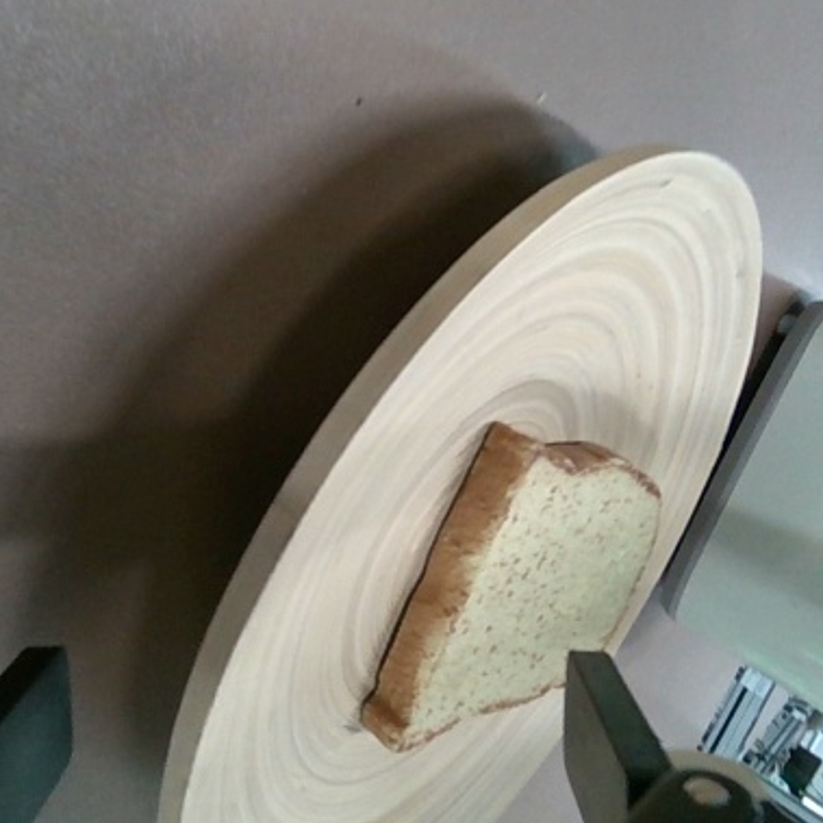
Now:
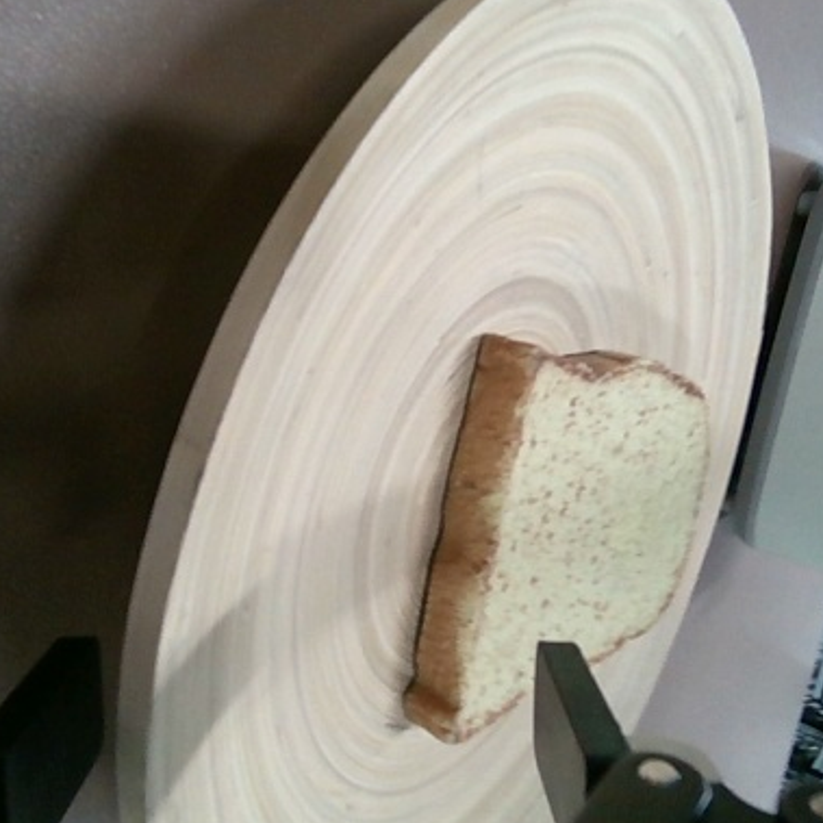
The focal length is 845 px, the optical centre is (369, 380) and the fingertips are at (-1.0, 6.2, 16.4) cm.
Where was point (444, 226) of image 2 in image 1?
[486, 342]
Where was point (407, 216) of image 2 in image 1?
[464, 337]
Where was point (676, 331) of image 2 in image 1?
[649, 433]
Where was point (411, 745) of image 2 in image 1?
[359, 746]
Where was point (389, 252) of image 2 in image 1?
[443, 363]
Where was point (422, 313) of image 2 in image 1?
[452, 405]
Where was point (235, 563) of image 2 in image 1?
[281, 592]
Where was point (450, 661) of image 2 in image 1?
[409, 684]
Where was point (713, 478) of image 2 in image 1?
[653, 563]
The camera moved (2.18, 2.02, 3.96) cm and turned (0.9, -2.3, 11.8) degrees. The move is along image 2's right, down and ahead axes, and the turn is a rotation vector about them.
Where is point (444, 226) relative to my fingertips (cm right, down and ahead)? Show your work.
Same point in image 1: (486, 342)
Lens distortion: small
With the camera's turn undone = (486, 342) rotated by (-0.9, 2.3, -11.8) degrees = (511, 328)
Disparity in y = 328 - 226 = 102 px
Pixels from centre = 328 - 380 = -52 px
Depth = (focal length × move down - pixels from centre × move ahead) / disparity = (845 × 2.02 - (-52) × 3.96) / 102 = (1706.9 - (-205.92)) / 102 = 1912.82 / 102 = 18.8 cm
Right of the camera = (x - centre x) × depth / focal length = (444 - 369) × 18.8 / 845 = 1.7 cm
Down from the camera = (y - centre y) × depth / focal length = (226 - 380) × 18.8 / 845 = -3.4 cm
From the fingertips = (right, down, depth) - fingertips = (1.7, -3.4, 18.8) - (-1.0, 6.2, 16.4) = (2.7, -9.6, 2.4) cm
Would closing now pinch that exact spot? no
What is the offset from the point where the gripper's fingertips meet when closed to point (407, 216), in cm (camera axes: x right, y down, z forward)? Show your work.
Same point in image 1: (464, 337)
Lens distortion: small
With the camera's turn undone = (464, 337) rotated by (-0.9, 2.3, -11.8) degrees = (489, 328)
Disparity in y = 328 - 216 = 112 px
Pixels from centre = 328 - 380 = -52 px
Depth = (focal length × move down - pixels from centre × move ahead) / disparity = (845 × 2.02 - (-52) × 3.96) / 112 = (1706.9 - (-205.92)) / 112 = 1912.82 / 112 = 17.1 cm
Right of the camera = (x - centre x) × depth / focal length = (407 - 369) × 17.1 / 845 = 0.8 cm
Down from the camera = (y - centre y) × depth / focal length = (216 - 380) × 17.1 / 845 = -3.3 cm
From the fingertips = (right, down, depth) - fingertips = (0.8, -3.3, 17.1) - (-1.0, 6.2, 16.4) = (1.8, -9.5, 0.7) cm
Would closing now pinch that exact spot? no
